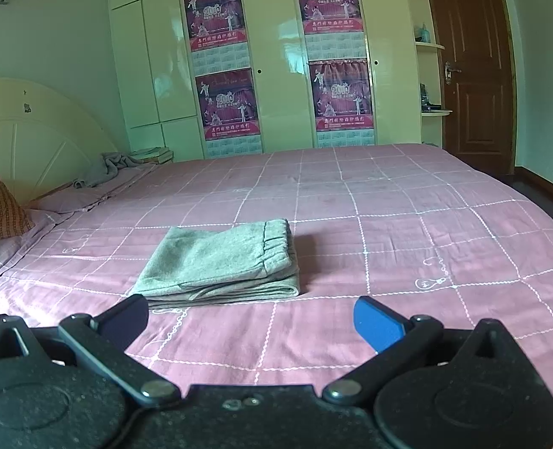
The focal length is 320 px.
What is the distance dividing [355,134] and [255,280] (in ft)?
6.04

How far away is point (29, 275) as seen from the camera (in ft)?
2.11

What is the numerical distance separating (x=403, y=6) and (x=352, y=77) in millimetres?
702

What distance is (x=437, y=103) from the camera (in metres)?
2.28

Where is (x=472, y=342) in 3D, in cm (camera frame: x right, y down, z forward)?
(5.6, 3.3, 7.2)

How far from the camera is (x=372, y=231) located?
676mm

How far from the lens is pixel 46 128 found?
1288 mm

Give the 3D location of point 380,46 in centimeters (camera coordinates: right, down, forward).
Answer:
(73.0, -122.1, 182.8)

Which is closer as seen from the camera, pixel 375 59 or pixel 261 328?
pixel 261 328

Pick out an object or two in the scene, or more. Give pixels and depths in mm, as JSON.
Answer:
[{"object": "cream headboard", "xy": [6, 134], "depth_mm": 1003}, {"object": "brown door", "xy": [469, 62], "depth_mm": 2249}]

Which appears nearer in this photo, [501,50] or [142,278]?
[142,278]

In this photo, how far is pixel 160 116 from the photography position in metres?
2.12

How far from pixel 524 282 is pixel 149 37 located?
2.47m

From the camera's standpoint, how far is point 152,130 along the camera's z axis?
2169 mm

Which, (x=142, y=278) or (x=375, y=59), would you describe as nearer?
(x=142, y=278)

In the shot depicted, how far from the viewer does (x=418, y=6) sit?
2011mm

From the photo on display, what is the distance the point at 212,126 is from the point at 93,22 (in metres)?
1.24

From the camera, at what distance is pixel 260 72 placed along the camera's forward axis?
1.95m
